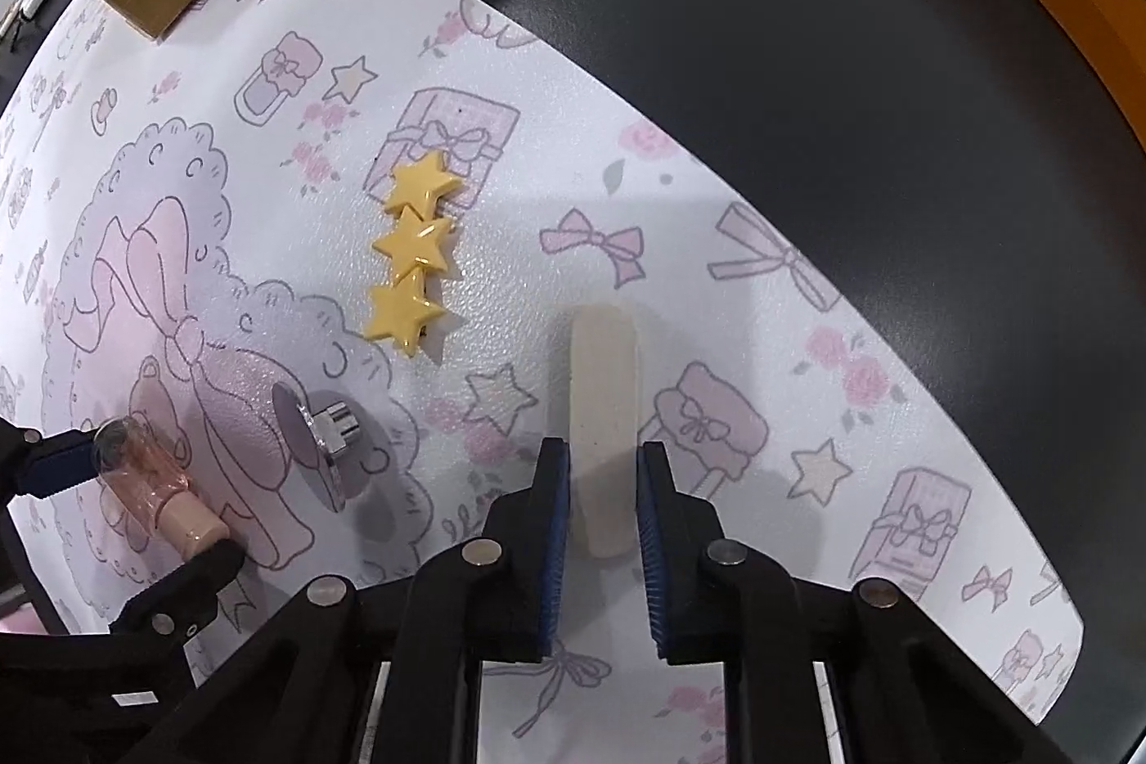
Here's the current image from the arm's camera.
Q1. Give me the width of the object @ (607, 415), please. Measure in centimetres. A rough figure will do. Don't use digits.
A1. Two centimetres.

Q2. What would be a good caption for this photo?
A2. Robot grippers handle small items on a mat decorated with bows and roses.

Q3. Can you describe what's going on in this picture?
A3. A black gripper has its two jaws on either side of a pale, rounded bar lying on a white mat printed with pink and purple drawings. A yellow star hair clip and a round piece with a silvery fitting lie nearby, while another black gripper at the left holds a small clear and peach-coloured tube. The mat rests on a dark surface.

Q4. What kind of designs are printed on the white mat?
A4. Bows, stars, roses and gift boxes

